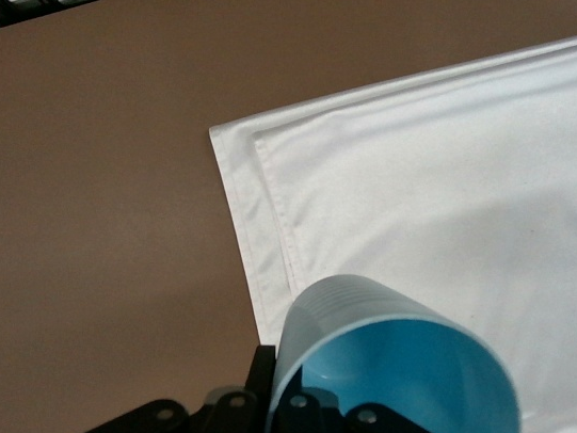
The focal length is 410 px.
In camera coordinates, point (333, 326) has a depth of 13.4cm.
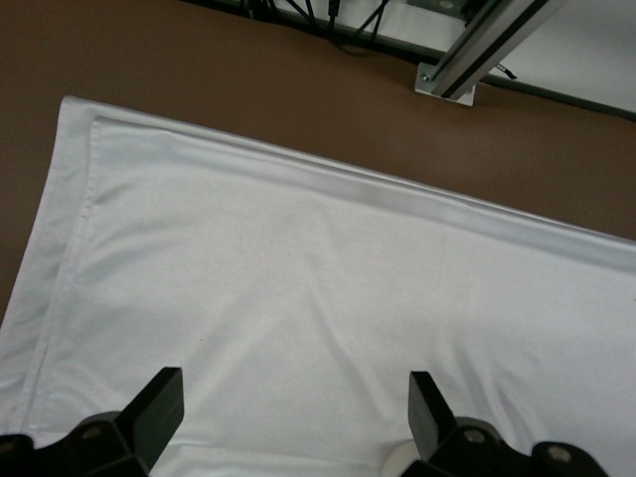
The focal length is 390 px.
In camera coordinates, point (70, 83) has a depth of 45.0cm.
